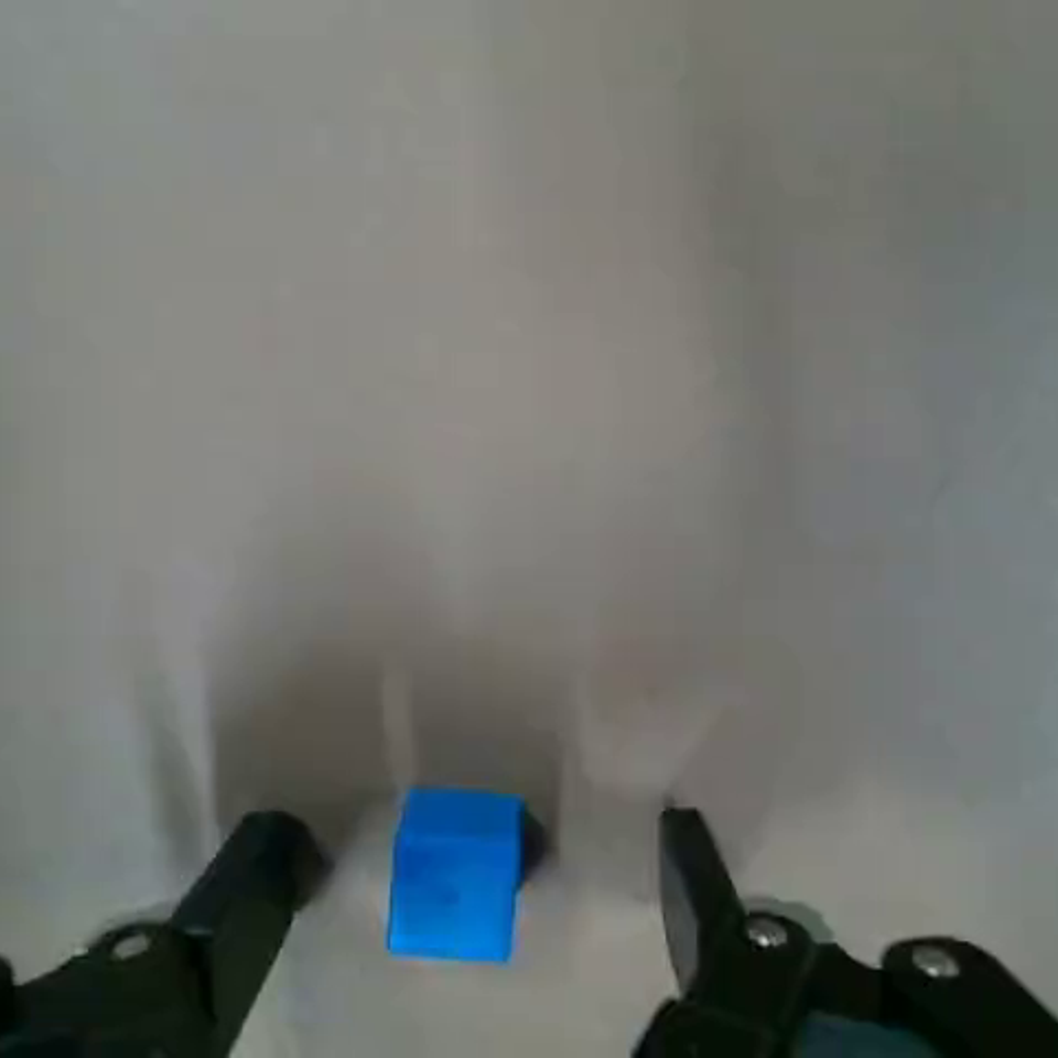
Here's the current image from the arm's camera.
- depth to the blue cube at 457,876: 13.0cm.
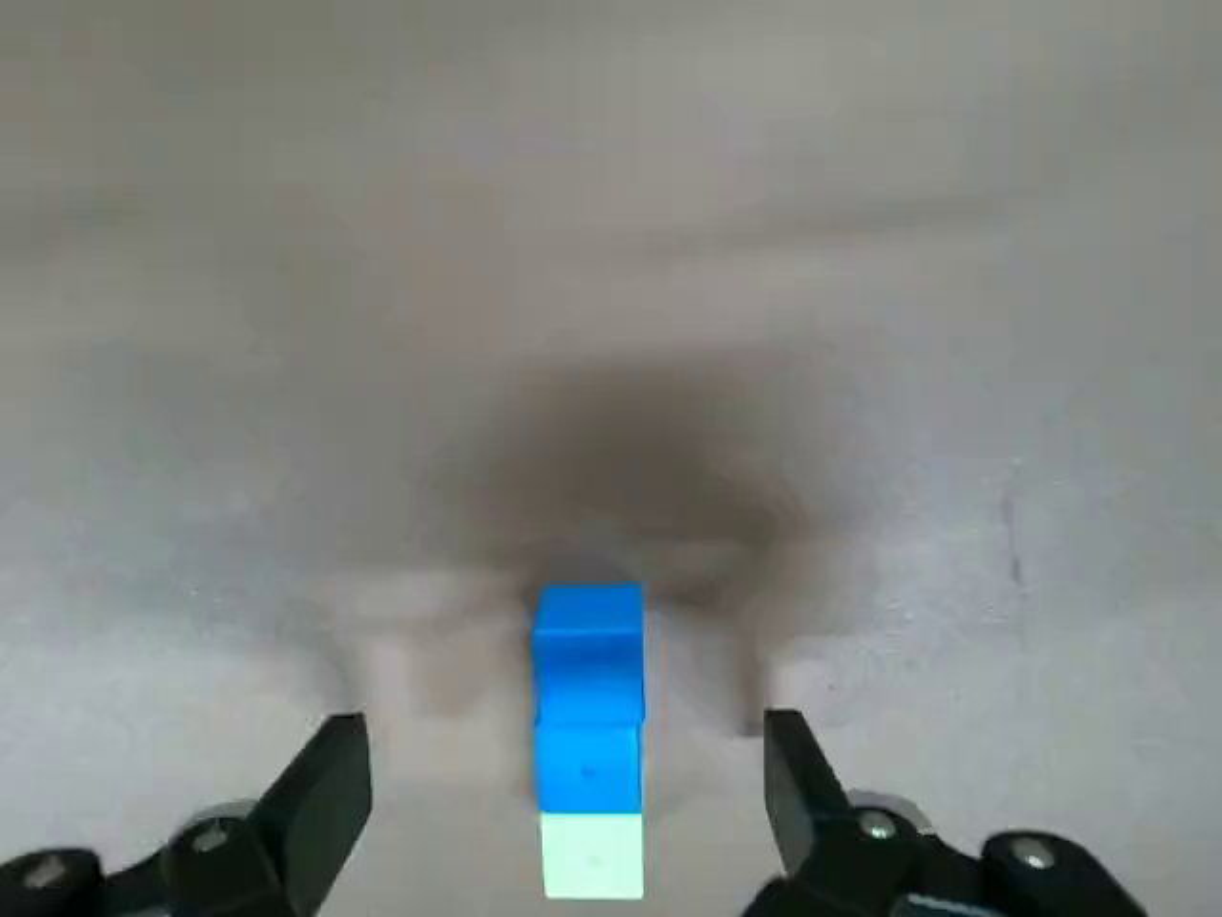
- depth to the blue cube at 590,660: 12.9cm.
